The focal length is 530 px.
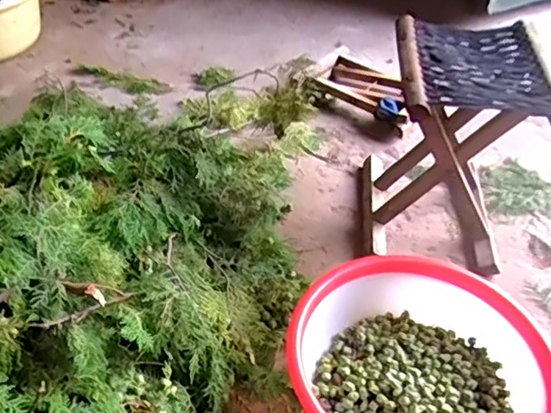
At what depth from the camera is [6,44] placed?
145.0cm

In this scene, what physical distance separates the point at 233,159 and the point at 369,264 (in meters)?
0.488

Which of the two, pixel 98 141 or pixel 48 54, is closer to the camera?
pixel 98 141

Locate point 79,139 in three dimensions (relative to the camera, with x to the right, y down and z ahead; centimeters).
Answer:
(-35.2, -12.0, 94.3)

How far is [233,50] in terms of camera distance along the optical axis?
1.708 metres

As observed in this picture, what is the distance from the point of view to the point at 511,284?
40.55 inches

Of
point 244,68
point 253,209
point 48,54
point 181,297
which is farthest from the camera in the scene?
point 244,68

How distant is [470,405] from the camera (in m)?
0.787

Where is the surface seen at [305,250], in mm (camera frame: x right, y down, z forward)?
(57, 90, 1068)

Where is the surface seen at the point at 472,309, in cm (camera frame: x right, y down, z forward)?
(30.0, 16.2, 86.2)

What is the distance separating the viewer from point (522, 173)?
4.174 feet

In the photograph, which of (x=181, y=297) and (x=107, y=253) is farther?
(x=107, y=253)

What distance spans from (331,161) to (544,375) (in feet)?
2.177

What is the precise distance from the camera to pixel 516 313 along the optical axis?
2.691ft

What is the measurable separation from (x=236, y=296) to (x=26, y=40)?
1.098 metres

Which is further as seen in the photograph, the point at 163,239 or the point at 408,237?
the point at 408,237

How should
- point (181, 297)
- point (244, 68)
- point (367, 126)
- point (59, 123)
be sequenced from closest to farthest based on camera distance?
point (181, 297), point (59, 123), point (367, 126), point (244, 68)

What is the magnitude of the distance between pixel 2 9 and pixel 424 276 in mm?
1275

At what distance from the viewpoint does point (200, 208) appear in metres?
1.075

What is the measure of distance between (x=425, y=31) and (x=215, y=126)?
1.618 ft

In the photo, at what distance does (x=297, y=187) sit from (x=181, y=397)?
0.596 m

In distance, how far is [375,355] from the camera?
2.788 feet

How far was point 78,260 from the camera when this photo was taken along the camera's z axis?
70.9cm
